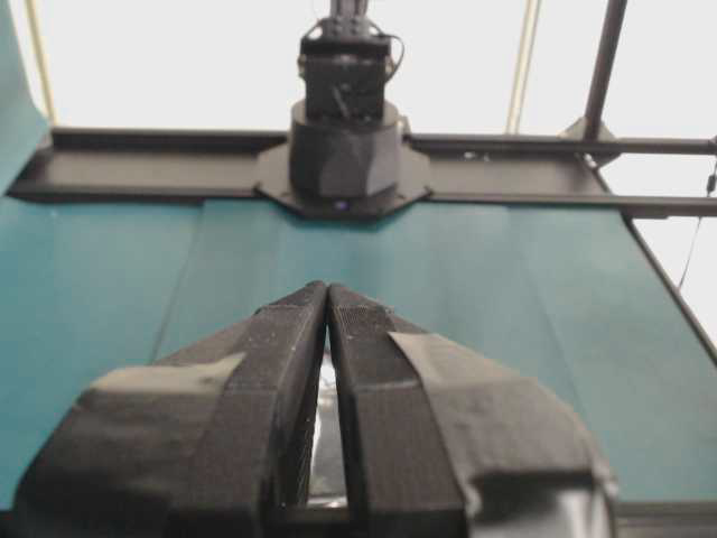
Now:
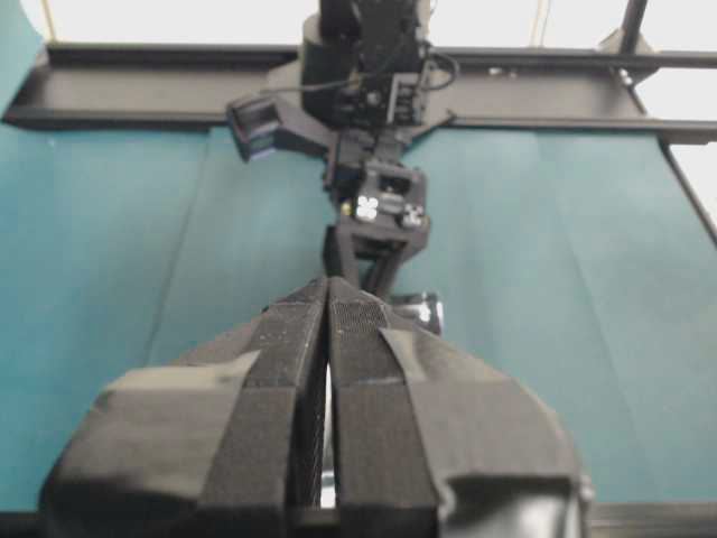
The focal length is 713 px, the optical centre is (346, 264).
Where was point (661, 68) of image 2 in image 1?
[623, 154]
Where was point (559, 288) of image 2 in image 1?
[531, 341]
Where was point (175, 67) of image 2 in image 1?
[171, 150]
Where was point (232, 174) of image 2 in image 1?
[223, 241]
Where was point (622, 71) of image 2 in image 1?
[586, 155]
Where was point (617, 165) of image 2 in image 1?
[584, 235]
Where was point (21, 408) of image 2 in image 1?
[14, 447]
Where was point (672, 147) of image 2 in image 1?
[636, 221]
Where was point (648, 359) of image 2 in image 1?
[615, 403]
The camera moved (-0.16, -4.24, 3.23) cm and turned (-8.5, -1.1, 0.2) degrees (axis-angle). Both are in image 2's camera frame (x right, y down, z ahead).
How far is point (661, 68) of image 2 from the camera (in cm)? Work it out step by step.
Same point in image 1: (623, 154)
Lens distortion: small
With the camera's turn undone = (623, 154) rotated by (8.5, 1.1, -0.2) degrees = (648, 40)
Parallax in y = 40 − 68 = -28 px
Pixels from centre = 40 − 264 = -224 px
Depth = (focal length × move down − pixels from centre × move ahead) / parallax = (713 × (-4.24) − (-224) × 3.23) / (-28) = (-3023.12 − (-723.52)) / (-28) = -2299.6 / (-28) = 82.1 cm
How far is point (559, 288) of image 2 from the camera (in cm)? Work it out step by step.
Same point in image 1: (531, 341)
Lens distortion: small
With the camera's turn undone = (531, 341) rotated by (8.5, 1.1, -0.2) degrees = (545, 234)
Parallax in y = 234 − 288 = -54 px
Pixels from centre = 234 − 264 = -30 px
Depth = (focal length × move down − pixels from centre × move ahead) / parallax = (713 × (-4.24) − (-30) × 3.23) / (-54) = (-3023.12 − (-96.9)) / (-54) = -2926.22 / (-54) = 54.2 cm
